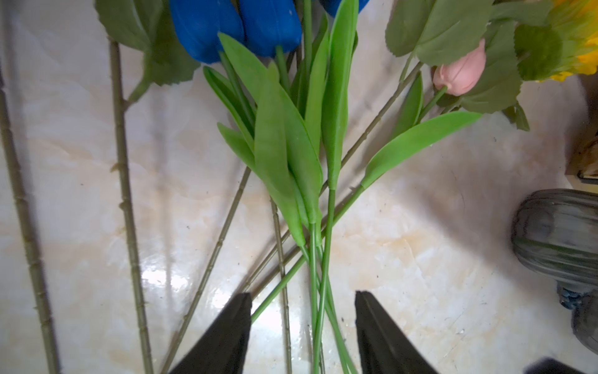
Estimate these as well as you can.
(1) Tell me which way, left or right, the TCP should go for the pink tulip. Answer in a sentence.
Solution: To bring the tool in line with the pink tulip, nudge it right.
(2) Is the pink tulip beyond where the jaws end up after a 2.6 inches advance along their pointing direction?
Solution: yes
